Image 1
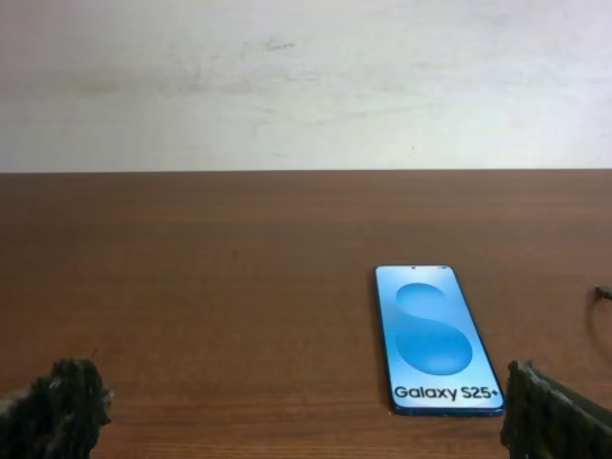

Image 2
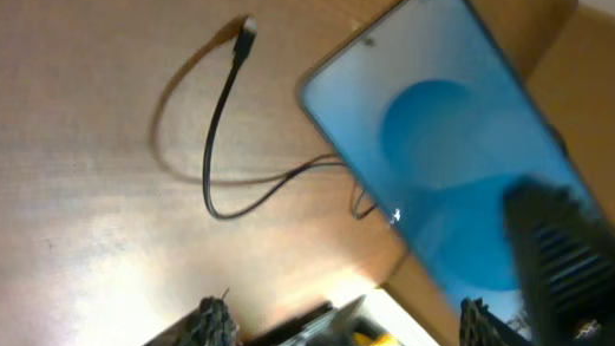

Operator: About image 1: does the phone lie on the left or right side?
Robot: Right
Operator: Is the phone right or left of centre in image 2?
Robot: Right
